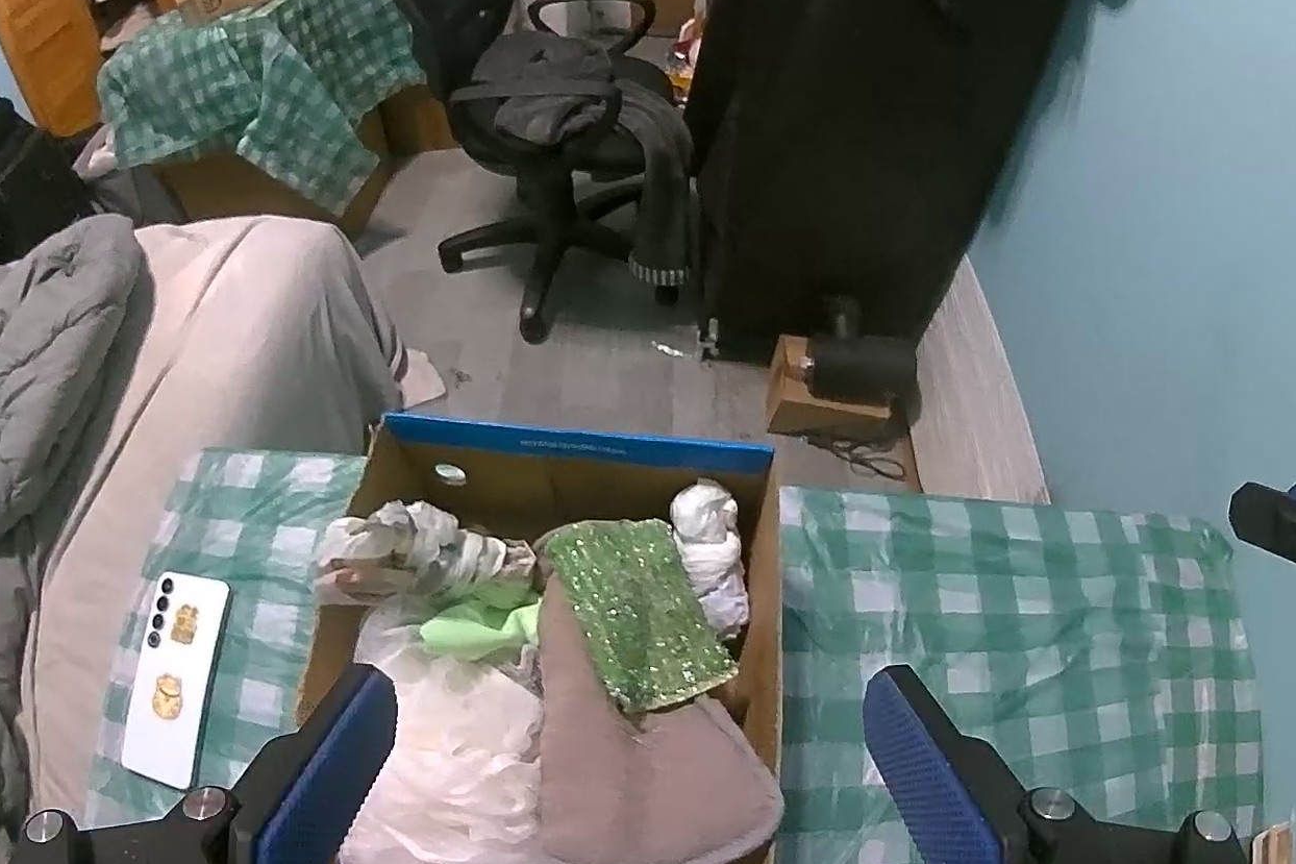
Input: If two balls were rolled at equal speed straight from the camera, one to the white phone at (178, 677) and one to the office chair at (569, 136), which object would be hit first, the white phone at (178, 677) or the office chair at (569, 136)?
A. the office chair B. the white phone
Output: B
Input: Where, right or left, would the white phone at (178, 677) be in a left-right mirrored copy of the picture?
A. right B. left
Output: A
